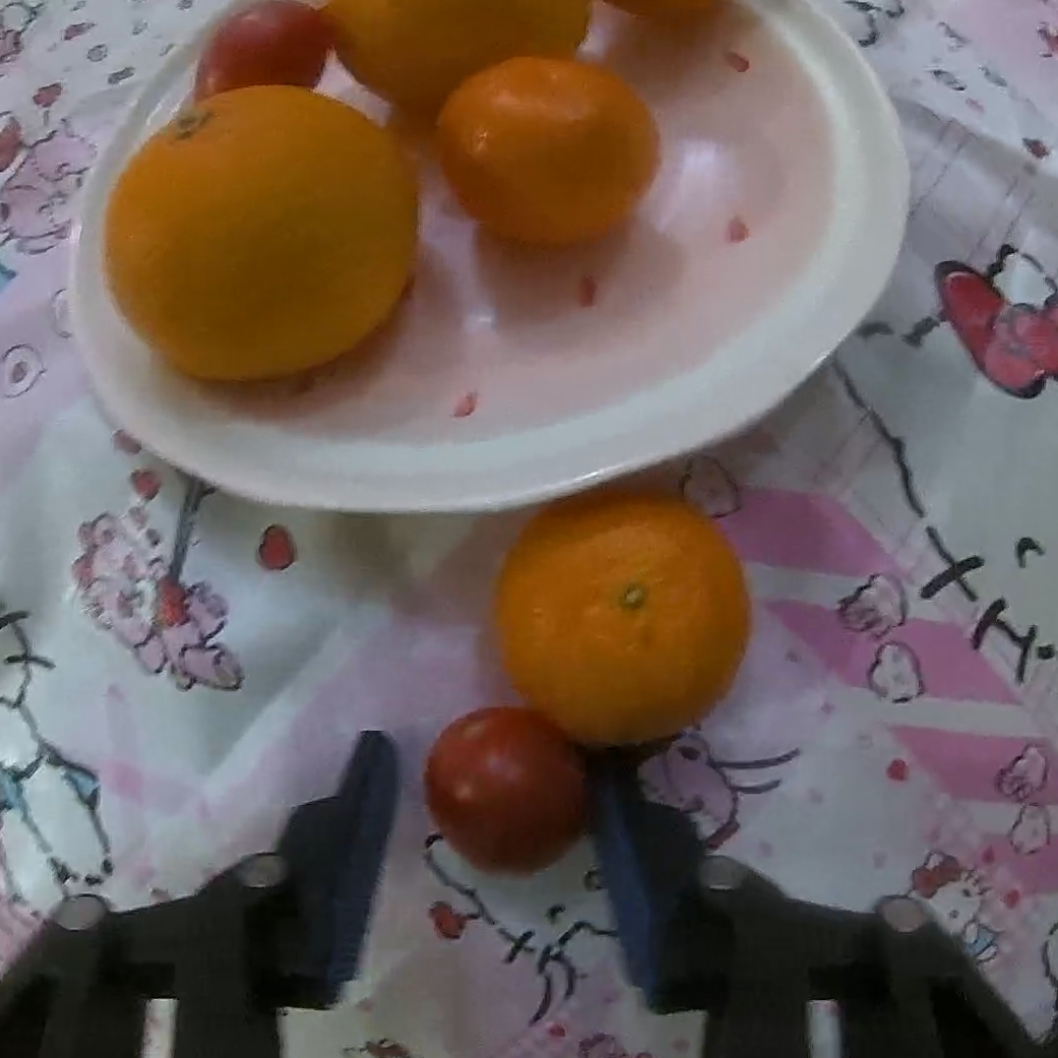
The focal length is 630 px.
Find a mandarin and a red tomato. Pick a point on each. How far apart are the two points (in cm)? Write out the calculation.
Mandarin: at (623, 606), depth ≈ 9.1 cm
Red tomato: at (504, 780), depth ≈ 9.8 cm
Difference in the image plane ≈ 3.3 cm
Depth difference = 9.8 - 9.1 = 0.7 cm
Total distance = √(difference in the image plane² + depth difference²) = √(3.3² + 0.7²) = 3.4 cm
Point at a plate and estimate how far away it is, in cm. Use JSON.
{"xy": [526, 376], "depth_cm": 11.5}
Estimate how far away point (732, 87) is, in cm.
10.9
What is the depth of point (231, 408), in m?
0.11
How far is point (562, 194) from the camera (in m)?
0.10
